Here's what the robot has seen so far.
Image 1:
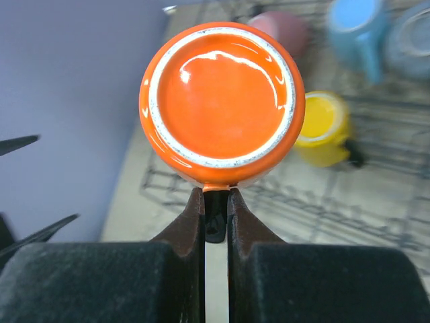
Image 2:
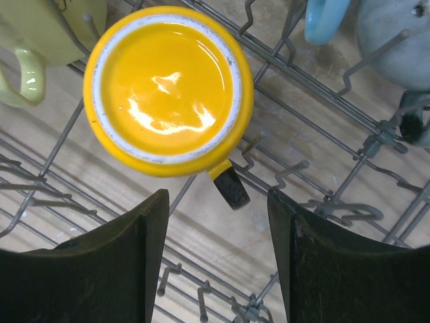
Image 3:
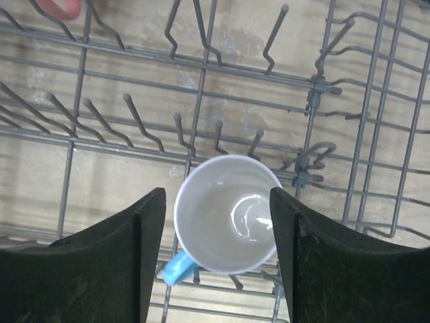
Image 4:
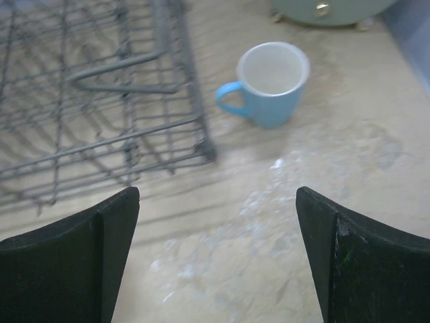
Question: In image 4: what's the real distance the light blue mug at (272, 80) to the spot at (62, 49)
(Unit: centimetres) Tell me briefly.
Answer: Just about 41.4 centimetres.

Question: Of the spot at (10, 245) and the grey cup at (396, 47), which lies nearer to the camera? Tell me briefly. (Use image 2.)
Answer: Looks like the grey cup at (396, 47).

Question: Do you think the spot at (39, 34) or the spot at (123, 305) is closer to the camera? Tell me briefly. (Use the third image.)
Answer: The spot at (123, 305) sits closer.

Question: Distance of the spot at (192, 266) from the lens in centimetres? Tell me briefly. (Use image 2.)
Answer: About 27.2 centimetres.

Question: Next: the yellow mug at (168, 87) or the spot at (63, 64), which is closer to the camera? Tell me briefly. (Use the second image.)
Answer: It's the yellow mug at (168, 87).

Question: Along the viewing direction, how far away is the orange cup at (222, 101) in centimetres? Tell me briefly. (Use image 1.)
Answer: Roughly 12.7 centimetres from the viewpoint.

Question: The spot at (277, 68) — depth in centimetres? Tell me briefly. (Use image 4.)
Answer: Depth: 36.9 centimetres.

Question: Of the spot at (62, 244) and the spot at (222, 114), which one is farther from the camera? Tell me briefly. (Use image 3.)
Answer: It would be the spot at (222, 114).

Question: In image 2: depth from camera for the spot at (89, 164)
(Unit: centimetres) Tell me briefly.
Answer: The depth is 26.0 centimetres.

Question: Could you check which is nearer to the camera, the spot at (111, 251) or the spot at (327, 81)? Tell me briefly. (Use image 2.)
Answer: The spot at (111, 251) is in front.

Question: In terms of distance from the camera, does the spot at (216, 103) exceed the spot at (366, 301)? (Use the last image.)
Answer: yes

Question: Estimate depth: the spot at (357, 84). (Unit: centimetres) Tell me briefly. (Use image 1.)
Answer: Looks like 44.0 centimetres.

